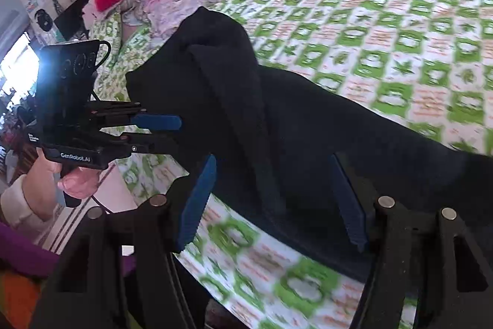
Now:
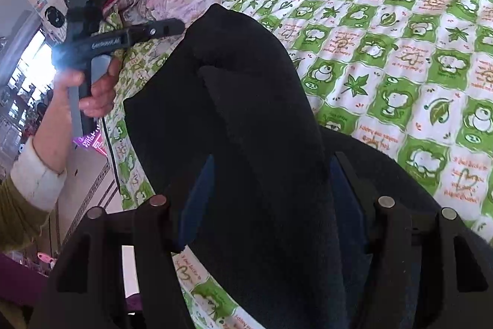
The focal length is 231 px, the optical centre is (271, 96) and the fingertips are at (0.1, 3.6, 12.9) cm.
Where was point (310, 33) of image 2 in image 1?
[264, 26]
